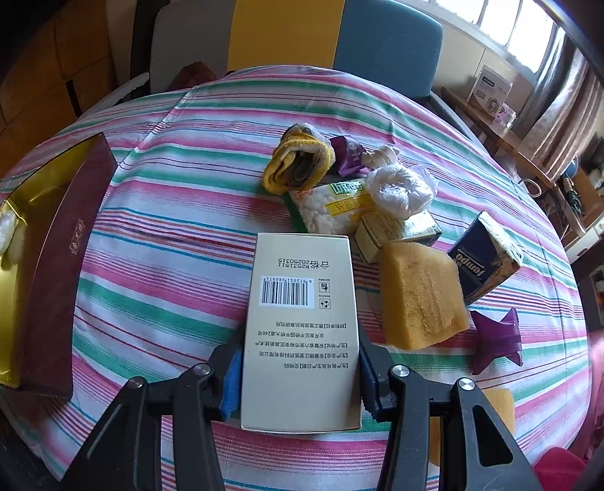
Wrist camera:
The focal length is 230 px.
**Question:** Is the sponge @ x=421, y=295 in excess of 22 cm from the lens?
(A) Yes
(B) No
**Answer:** B

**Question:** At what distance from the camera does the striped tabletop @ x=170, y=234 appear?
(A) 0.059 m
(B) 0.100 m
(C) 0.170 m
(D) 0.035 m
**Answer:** C

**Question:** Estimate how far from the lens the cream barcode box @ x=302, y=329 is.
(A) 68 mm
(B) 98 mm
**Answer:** B

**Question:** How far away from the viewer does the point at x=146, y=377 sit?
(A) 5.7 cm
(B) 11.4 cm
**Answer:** B

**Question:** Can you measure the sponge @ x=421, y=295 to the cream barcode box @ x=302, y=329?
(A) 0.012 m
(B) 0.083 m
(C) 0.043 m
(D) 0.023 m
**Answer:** B

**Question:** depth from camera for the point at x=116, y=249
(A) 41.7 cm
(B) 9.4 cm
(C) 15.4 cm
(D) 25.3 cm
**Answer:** C

